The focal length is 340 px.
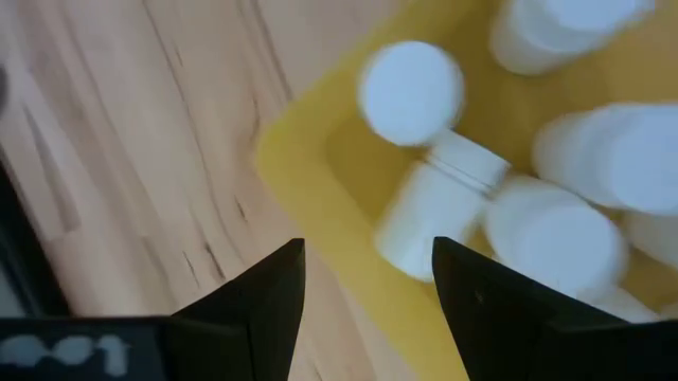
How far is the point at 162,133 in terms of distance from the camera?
0.234 m

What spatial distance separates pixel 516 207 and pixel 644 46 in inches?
4.79

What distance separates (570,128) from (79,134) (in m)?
0.310

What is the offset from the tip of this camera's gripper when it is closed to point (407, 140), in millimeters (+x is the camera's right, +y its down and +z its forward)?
(14, -39, 17)

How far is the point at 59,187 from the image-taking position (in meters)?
0.262

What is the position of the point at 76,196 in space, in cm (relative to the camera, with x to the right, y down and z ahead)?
(-20.2, 0.1, 25.9)

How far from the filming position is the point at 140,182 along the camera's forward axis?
0.244 m

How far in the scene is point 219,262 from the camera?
24.0 cm

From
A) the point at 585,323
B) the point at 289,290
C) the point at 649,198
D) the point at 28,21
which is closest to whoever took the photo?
the point at 585,323

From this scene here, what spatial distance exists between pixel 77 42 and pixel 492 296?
0.302m

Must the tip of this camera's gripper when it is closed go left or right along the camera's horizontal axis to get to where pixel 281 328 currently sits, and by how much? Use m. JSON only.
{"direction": "left", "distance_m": 0.024}

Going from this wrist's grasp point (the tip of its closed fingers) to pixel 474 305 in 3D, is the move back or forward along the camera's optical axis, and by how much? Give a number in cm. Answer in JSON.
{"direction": "back", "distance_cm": 3.1}

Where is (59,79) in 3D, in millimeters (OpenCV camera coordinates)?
(-205, -83, 246)

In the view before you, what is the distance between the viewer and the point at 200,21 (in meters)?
0.216

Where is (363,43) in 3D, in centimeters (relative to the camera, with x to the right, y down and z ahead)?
(1.3, -8.6, 19.5)

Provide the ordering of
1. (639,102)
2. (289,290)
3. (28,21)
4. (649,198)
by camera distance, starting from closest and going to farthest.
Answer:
(289,290), (649,198), (639,102), (28,21)

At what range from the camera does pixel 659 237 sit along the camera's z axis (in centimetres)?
15.9

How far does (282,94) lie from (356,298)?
0.137 metres

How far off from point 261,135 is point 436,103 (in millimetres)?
128

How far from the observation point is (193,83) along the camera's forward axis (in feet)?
0.733

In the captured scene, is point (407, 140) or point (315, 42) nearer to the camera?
point (407, 140)

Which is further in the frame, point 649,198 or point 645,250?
point 645,250

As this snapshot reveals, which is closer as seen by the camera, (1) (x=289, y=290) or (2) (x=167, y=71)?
(1) (x=289, y=290)

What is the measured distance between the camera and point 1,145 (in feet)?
0.878

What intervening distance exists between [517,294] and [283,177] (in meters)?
0.109

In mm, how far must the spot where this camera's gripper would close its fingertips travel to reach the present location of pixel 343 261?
112

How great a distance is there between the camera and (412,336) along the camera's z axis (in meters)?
0.215
